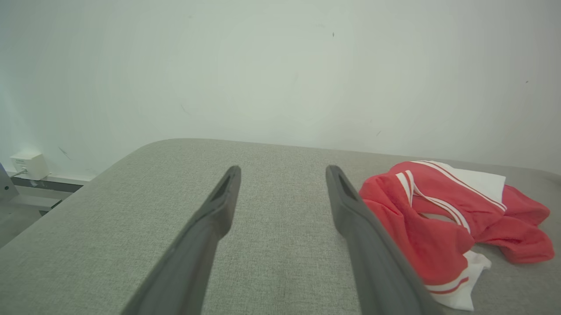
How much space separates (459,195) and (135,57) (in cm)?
76.5

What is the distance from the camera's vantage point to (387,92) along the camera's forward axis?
58.2cm

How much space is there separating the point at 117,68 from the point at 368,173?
705mm

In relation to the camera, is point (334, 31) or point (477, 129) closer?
point (334, 31)

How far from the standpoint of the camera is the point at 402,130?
0.626 m

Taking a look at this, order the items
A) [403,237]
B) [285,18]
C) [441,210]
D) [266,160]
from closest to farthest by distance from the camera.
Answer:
[403,237] → [441,210] → [266,160] → [285,18]

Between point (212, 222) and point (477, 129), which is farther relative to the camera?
point (477, 129)

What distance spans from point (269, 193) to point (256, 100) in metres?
0.373

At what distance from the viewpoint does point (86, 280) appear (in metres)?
0.194

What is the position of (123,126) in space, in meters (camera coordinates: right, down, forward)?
(-0.485, -0.128, 0.651)

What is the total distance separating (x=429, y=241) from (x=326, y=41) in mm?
519

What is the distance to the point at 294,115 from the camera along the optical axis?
0.619 m

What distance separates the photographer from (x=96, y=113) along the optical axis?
0.637m

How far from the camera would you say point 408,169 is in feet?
0.925

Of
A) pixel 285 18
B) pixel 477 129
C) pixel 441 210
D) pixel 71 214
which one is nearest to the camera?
pixel 441 210

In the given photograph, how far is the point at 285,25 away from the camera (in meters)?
0.522

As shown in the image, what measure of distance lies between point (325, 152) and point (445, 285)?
30.7cm

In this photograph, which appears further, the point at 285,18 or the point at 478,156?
the point at 478,156

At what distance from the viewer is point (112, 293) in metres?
0.185

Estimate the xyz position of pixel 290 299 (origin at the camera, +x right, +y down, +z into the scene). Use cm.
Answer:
(1.1, 12.1, 19.1)

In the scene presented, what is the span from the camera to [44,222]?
0.257 m

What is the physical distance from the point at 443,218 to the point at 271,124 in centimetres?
48.8

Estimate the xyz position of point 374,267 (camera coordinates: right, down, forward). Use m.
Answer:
(0.030, 0.031, 0.065)
